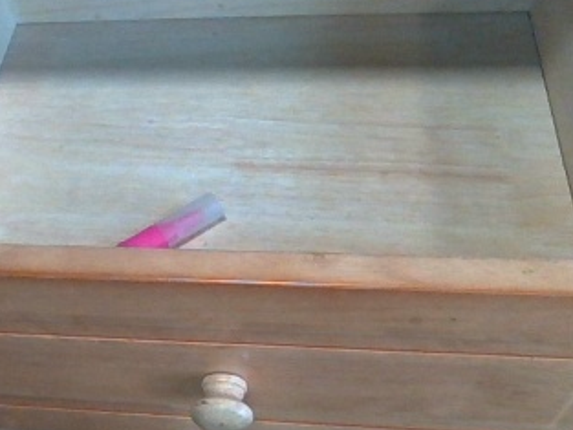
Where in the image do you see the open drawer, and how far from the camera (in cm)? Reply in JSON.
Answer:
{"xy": [189, 271], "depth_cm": 23.5}

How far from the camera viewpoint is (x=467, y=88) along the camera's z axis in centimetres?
45.2

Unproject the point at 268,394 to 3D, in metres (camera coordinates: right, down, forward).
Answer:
(-0.007, 0.074, 0.297)

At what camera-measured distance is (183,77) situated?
46.0cm

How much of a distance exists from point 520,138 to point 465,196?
0.053 m

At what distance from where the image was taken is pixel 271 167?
41.5cm

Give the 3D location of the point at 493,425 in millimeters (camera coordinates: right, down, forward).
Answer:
(86, 88, 312)

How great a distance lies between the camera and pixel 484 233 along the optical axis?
387mm

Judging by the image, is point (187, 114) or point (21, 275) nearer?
point (21, 275)

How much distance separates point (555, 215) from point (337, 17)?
190 mm

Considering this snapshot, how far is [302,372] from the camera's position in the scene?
280 mm

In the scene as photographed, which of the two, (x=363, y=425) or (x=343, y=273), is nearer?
(x=343, y=273)

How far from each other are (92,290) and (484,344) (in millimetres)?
136

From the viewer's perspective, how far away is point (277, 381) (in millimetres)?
287

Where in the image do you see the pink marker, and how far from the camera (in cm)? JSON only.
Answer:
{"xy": [174, 225], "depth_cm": 37.4}

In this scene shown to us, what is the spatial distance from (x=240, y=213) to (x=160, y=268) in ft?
0.528

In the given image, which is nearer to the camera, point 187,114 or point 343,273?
point 343,273

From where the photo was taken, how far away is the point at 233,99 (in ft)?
1.469

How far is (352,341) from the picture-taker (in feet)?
0.855
